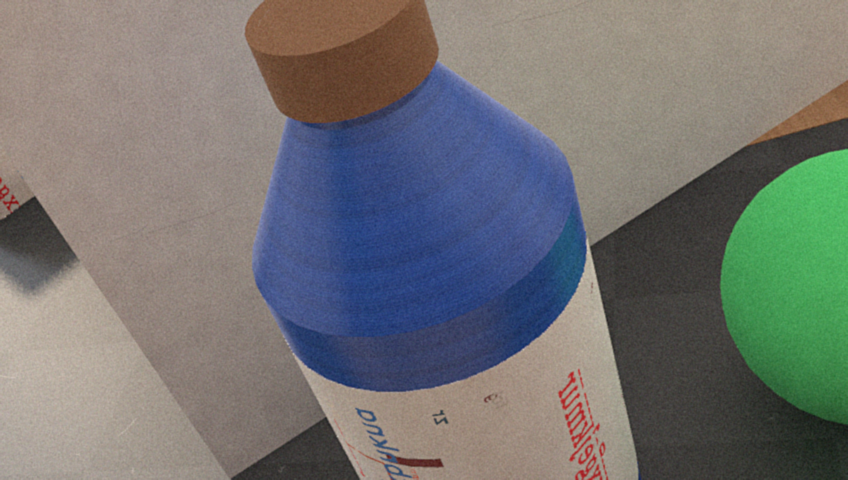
depth margin pixel <293, 434> over pixel <818, 426>	45 mm
the bottle seen at <429, 259> z-depth	164 mm
measured depth of pixel <803, 270>	214 mm
